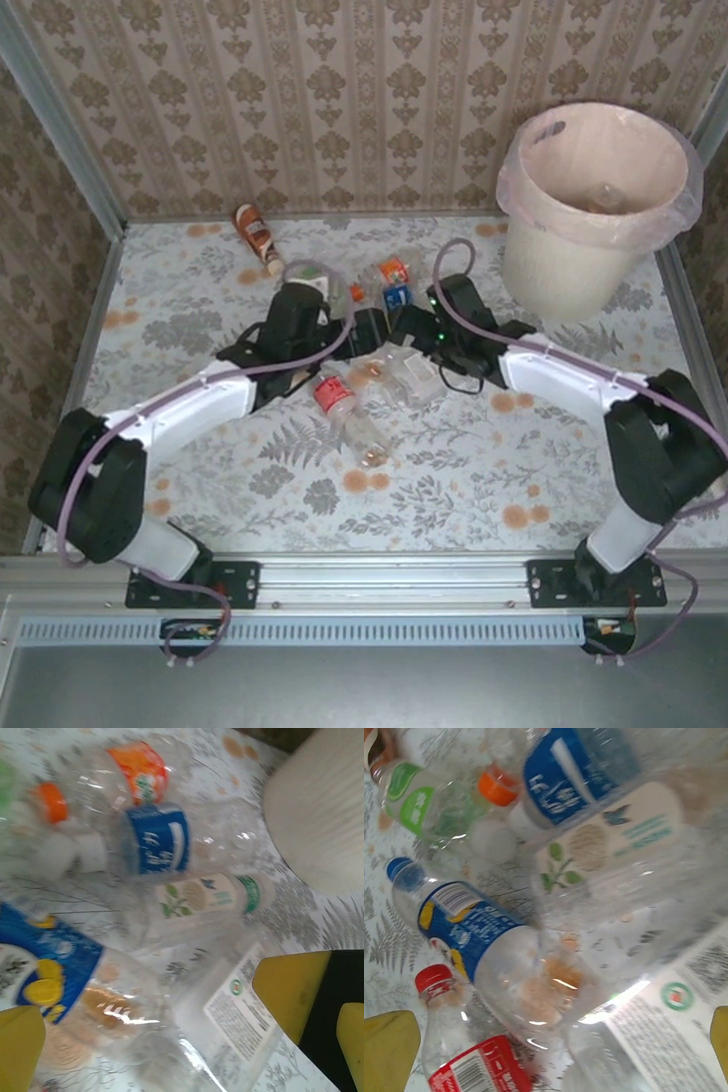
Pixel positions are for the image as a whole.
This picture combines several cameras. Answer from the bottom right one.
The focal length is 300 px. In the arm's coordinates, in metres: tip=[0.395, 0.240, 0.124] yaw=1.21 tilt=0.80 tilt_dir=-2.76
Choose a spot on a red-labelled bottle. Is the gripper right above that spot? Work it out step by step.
Red-labelled bottle: pixel (479, 1065)
Spot straight below the gripper: (630, 997)
Error right in the picture ≈ -0.111 m
Error up in the picture ≈ -0.056 m
Picture right, in the arm's axes = (cos(yaw), sin(yaw)) = (cos(1.21), sin(1.21)) = (0.353, 0.936)
Picture up, in the arm's axes = (-sin(yaw), cos(yaw)) = (-0.936, 0.353)
Move = error right * picture right + error up * picture up = -0.111 * (0.353, 0.936) + (-0.056) * (-0.936, 0.353) = (0.013, -0.124) m
Target = tip + move = (0.395, 0.240) + (0.013, -0.124) = (0.408, 0.116) m
Length of the move = sqrt(0.013^2 + (-0.124)^2) = 0.125 m
Lined up (within 0.02 m)? 0.125 >= 0.02, so no
